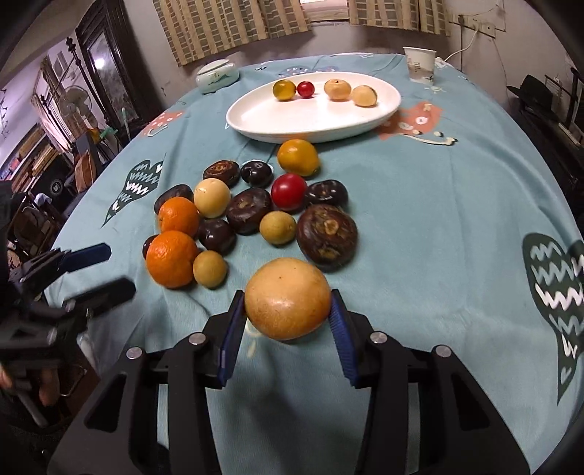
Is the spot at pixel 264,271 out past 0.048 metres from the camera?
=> yes
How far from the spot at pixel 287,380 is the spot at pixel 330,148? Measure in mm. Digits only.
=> 216
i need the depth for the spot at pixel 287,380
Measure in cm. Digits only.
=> 11.1
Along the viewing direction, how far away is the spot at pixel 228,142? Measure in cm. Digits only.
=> 29.7
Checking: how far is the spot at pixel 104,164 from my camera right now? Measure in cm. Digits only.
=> 211.1
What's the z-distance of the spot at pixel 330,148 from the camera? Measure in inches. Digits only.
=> 8.8
